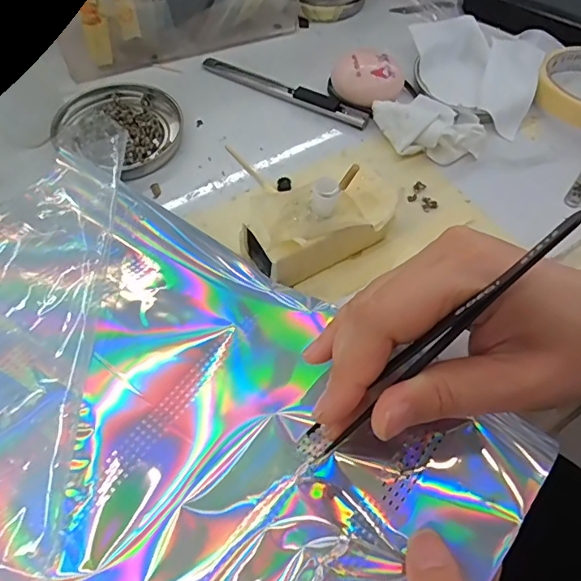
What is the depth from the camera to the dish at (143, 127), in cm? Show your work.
Edges: (50, 131), (182, 131)
True size across the view ≈ 8.6 cm
Size in pixels = 182 - 50 = 132 px
Focal length ≈ 490 px
Depth = focal length · true size / size in pixels = 490 · 8.6 / 132 = 31.9 cm
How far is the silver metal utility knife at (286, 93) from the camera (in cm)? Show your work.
Edges: (204, 60), (368, 121)
True size across the view ≈ 12.2 cm
Size in pixels = √((368 - 204)² + (121 - 60)²) = 175 px
Depth = focal length · true size / size in pixels = 490 · 12.2 / 175 = 34.2 cm
